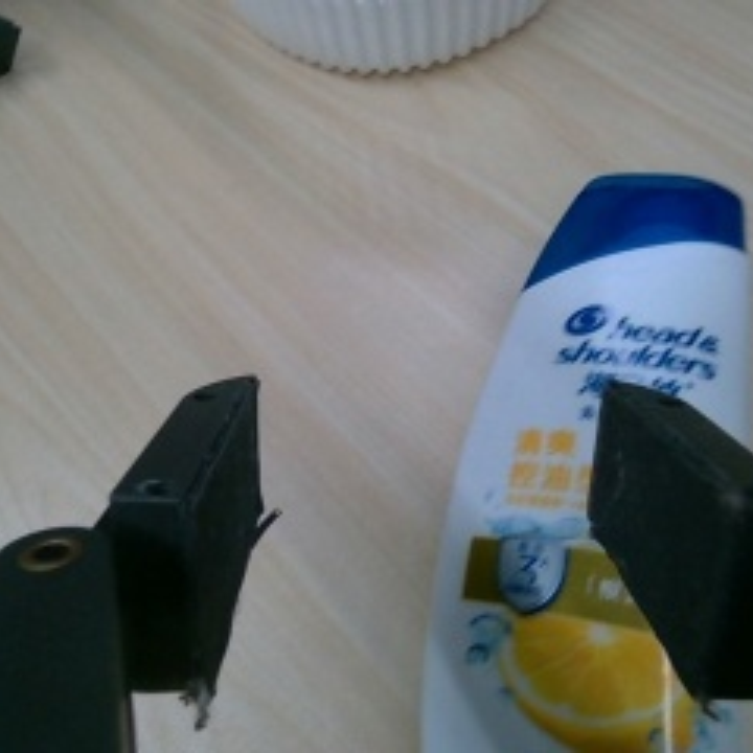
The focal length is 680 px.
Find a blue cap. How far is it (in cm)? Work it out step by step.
Pixel: (632, 211)
Edge pixels: (554, 234), (739, 201)
Size in the image = √((739 − 554)² + (234 − 201)²) = 188 px
True size ≈ 4.5 cm
Distance = focal length × true size ÷ size in the image = 680 × 4.5 ÷ 188 = 16.3 cm
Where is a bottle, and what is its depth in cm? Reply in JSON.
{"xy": [553, 679], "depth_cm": 12.5}
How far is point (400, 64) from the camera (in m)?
0.237
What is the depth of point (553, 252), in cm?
17.0
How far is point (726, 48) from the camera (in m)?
0.230
